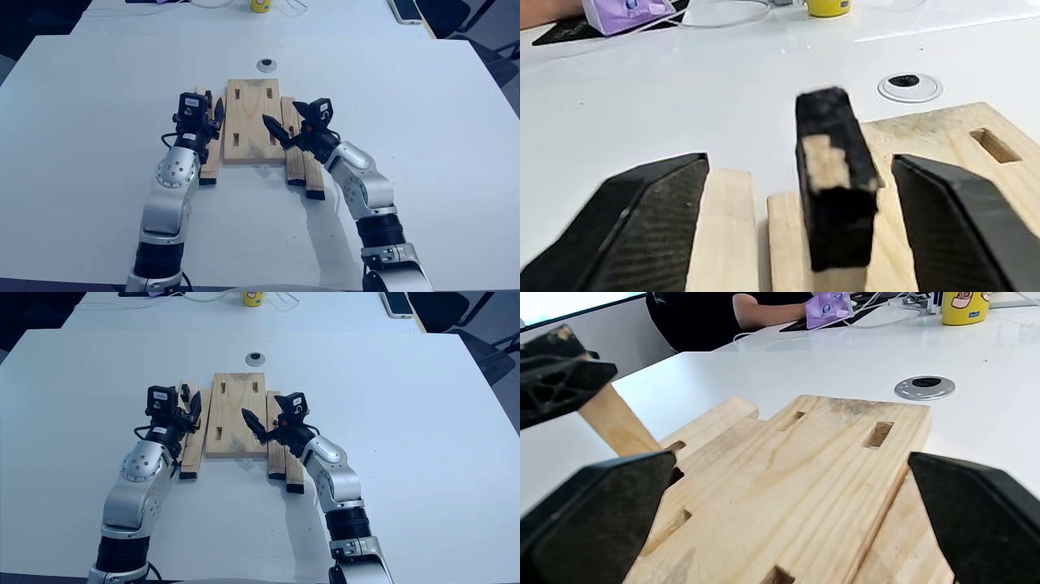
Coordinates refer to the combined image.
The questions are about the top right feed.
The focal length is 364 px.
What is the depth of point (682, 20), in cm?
63.0
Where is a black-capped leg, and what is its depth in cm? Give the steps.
Location: (834, 177)
Endpoints: (807, 246), (872, 242)
Apparent span = sqrt((872 - 807)^2 + (246 - 242)^2) = 65 px
Physical span: about 1.2 cm
Depth = focal length * physical span / apparent span = 364 * 1.2 / 65 = 6.7 cm
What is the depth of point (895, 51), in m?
0.426
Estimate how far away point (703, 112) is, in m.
0.355
